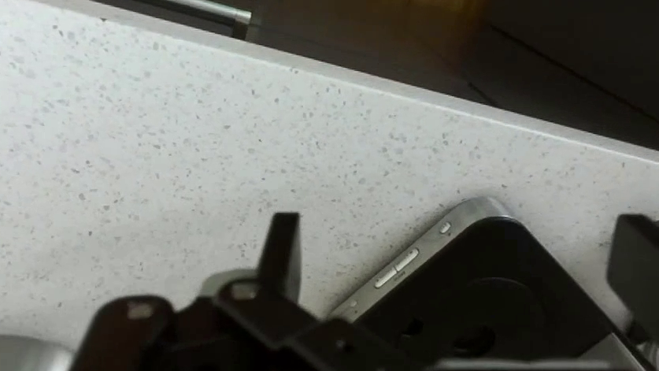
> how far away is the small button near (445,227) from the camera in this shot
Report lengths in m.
Roughly 0.399 meters.
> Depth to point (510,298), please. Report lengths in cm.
Roughly 41.8 centimeters.
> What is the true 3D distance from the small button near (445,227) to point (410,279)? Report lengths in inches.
Roughly 1.7 inches.
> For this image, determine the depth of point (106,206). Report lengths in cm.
Roughly 37.5 centimeters.
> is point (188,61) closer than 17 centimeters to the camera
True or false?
False.
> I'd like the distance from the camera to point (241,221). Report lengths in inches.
Roughly 15.6 inches.
